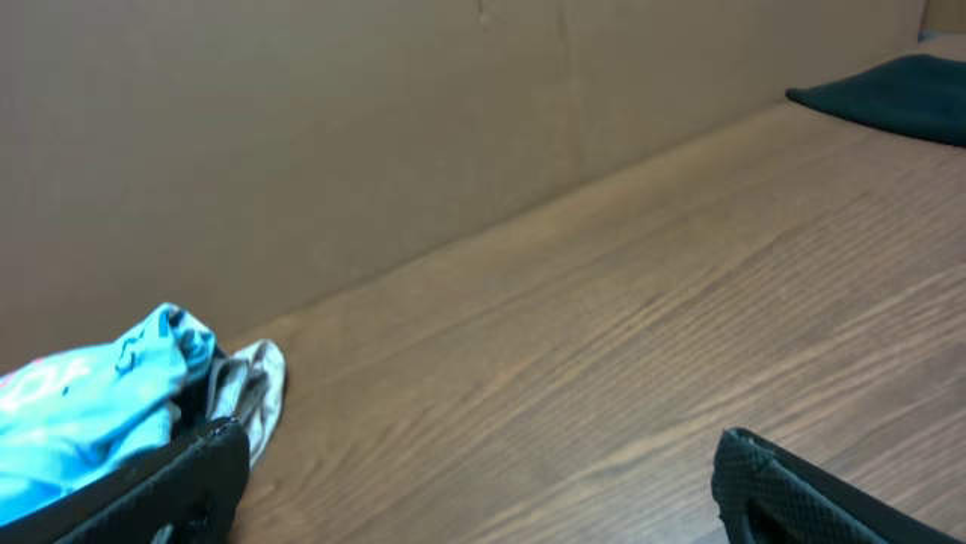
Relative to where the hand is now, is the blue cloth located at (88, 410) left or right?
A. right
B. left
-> B. left
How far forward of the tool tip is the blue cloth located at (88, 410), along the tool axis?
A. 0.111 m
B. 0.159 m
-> B. 0.159 m
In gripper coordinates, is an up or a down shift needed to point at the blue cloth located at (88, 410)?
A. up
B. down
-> B. down
